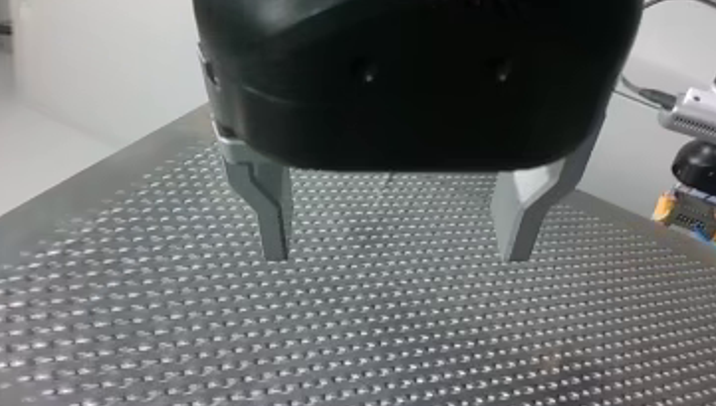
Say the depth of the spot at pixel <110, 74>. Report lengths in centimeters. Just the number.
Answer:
171.2
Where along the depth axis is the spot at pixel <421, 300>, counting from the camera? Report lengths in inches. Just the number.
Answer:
23.1
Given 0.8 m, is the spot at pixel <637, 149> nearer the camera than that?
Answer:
no
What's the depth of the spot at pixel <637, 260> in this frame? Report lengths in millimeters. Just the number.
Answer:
767
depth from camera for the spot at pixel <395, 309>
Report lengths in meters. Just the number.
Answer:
0.565
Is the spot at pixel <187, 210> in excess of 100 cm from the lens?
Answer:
no
